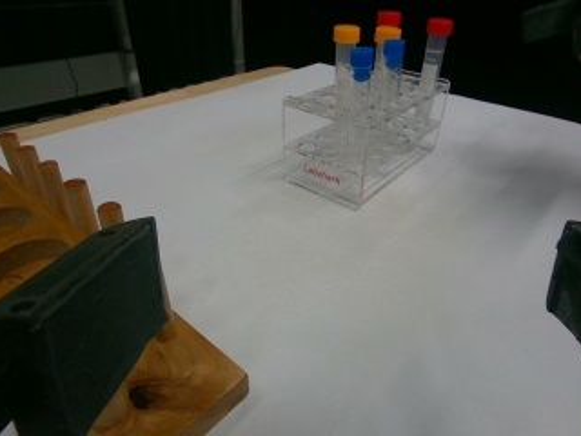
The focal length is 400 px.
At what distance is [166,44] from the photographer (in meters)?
2.303

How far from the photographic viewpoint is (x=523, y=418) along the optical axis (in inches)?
6.68

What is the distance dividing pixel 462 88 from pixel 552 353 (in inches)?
35.33

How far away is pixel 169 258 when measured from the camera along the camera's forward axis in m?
0.264

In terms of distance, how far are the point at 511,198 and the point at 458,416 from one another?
224 millimetres

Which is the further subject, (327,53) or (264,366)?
(327,53)

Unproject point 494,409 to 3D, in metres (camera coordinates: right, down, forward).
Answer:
(0.094, 0.088, 0.173)

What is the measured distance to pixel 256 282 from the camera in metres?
0.245

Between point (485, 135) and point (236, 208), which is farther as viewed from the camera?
point (485, 135)

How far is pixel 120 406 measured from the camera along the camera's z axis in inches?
5.76

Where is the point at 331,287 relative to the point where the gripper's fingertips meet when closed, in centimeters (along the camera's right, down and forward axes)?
(0.8, 3.5, 12.9)

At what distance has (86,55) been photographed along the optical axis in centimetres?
169.2

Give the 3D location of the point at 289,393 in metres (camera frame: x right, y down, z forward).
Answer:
(0.000, 0.082, 0.184)

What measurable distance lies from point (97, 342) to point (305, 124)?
425 mm

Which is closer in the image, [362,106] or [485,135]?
[362,106]

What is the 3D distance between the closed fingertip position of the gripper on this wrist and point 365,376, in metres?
0.106

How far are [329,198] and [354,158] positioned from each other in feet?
0.141

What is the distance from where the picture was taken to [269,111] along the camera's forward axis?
0.500 metres

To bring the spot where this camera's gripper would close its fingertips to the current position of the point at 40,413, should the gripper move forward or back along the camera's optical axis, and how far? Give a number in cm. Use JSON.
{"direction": "back", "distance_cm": 5.4}

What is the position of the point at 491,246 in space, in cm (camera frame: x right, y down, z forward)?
(14.5, 2.0, 27.5)

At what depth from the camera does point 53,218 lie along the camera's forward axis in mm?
150

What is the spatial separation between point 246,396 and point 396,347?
0.263 ft

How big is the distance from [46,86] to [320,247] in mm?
1739

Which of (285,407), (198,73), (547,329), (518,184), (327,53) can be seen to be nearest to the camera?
(285,407)

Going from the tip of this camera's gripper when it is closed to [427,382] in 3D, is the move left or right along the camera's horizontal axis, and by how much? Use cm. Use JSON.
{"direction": "right", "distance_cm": 4.9}

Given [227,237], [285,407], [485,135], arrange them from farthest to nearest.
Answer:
[485,135] > [227,237] > [285,407]

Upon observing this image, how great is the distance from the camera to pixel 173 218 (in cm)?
30.2
